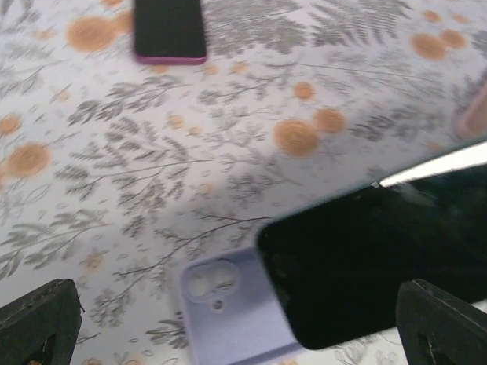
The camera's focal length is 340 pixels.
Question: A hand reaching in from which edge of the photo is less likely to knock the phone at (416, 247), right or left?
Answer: left

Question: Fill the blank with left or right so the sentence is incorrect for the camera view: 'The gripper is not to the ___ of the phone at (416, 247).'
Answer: left

